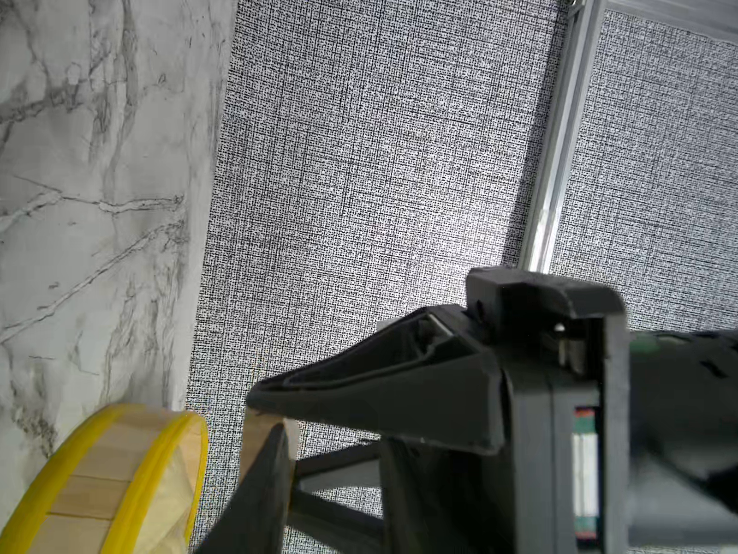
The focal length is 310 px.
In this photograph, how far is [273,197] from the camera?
0.439 m

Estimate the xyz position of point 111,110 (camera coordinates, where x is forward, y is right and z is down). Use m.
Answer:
(0.176, -0.163, -0.099)

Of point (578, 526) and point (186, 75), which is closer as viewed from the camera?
point (578, 526)

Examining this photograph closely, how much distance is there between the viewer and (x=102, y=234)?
0.188 m

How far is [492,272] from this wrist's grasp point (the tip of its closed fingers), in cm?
7.9

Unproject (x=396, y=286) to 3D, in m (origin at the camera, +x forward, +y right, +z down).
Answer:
(0.492, 0.040, 0.013)

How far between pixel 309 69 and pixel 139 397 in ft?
1.424

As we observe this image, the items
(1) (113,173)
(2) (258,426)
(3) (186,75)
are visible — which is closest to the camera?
(2) (258,426)

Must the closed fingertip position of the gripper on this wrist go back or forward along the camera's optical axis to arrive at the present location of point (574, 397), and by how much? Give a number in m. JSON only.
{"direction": "back", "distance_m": 0.018}

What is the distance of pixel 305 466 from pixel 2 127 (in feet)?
0.604

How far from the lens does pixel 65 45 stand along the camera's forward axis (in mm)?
137

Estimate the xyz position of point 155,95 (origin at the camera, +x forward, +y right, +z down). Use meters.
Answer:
(0.221, -0.167, -0.133)

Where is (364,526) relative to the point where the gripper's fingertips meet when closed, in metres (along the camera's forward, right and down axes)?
(0.000, 0.009, 0.023)

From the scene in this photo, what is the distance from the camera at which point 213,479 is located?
1.537 ft

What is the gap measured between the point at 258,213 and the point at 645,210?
1.984ft

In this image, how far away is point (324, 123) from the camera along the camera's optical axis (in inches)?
17.37

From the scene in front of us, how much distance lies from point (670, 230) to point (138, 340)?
0.752 meters

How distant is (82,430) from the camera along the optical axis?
193mm

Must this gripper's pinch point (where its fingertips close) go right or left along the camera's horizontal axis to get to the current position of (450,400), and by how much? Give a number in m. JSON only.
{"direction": "right", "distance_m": 0.031}

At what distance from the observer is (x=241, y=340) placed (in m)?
0.453

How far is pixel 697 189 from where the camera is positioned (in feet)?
1.789

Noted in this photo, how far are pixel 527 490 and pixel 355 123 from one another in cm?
45.6

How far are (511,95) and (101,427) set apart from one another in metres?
0.599

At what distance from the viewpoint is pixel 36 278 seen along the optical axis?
14.3cm

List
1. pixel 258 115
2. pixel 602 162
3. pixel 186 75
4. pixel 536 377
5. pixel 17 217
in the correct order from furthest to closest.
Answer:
pixel 602 162, pixel 258 115, pixel 186 75, pixel 17 217, pixel 536 377

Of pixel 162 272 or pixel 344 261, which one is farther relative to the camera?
pixel 344 261

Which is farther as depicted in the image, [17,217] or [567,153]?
[567,153]
